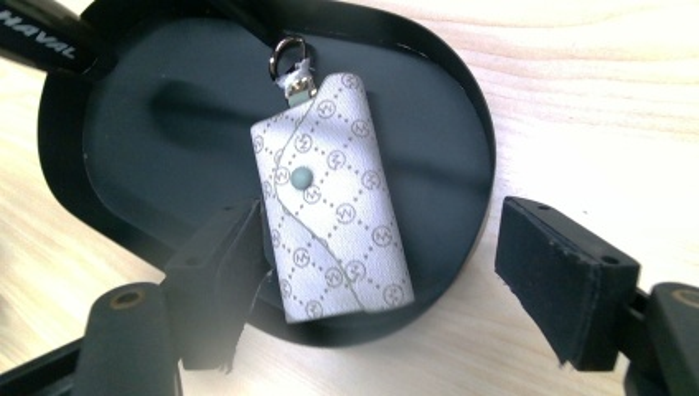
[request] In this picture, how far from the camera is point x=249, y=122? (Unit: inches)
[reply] 8.2 inches
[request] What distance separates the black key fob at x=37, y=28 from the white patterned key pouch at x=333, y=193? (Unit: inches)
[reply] 6.8 inches
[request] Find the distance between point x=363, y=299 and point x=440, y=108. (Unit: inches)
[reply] 3.7 inches
